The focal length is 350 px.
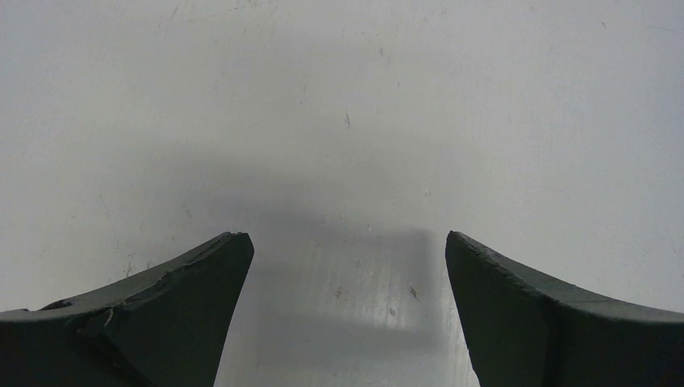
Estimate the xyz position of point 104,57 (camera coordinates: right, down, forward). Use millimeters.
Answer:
(-146, -84, 208)

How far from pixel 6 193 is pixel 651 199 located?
343 millimetres

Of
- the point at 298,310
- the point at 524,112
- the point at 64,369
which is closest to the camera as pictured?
the point at 64,369

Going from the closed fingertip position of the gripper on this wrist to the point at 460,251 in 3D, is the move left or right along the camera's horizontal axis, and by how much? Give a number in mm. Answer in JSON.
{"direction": "right", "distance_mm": 44}

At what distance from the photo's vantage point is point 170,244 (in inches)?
6.76

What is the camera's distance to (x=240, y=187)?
0.181 meters

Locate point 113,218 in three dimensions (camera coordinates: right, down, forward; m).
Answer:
(-0.118, 0.011, 0.175)

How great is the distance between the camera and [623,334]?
0.055 meters

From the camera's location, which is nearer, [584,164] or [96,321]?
[96,321]

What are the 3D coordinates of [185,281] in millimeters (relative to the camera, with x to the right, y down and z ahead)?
(-44, 23, 95)

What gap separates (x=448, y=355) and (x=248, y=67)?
0.188 meters

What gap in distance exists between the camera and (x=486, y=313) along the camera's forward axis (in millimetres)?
107

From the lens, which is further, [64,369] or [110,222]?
[110,222]

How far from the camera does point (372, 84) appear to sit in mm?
203

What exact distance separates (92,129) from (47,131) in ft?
0.082

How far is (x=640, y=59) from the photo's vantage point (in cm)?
21.5

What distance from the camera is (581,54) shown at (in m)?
0.215

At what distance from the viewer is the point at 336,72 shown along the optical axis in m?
0.205

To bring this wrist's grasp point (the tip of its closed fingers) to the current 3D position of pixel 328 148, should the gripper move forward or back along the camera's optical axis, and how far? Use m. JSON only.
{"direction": "forward", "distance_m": 0.040}

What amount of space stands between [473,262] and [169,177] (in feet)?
0.504

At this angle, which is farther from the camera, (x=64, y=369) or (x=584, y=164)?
(x=584, y=164)

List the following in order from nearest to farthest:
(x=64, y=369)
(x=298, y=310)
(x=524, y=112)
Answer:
(x=64, y=369) < (x=298, y=310) < (x=524, y=112)

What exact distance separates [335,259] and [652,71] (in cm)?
22.5

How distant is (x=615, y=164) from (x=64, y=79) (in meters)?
0.321

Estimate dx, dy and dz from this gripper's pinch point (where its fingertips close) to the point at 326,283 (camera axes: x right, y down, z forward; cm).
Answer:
(-0.8, 2.3, 1.8)

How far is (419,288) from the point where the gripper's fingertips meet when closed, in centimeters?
4.9

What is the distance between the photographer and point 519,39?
21.7 cm
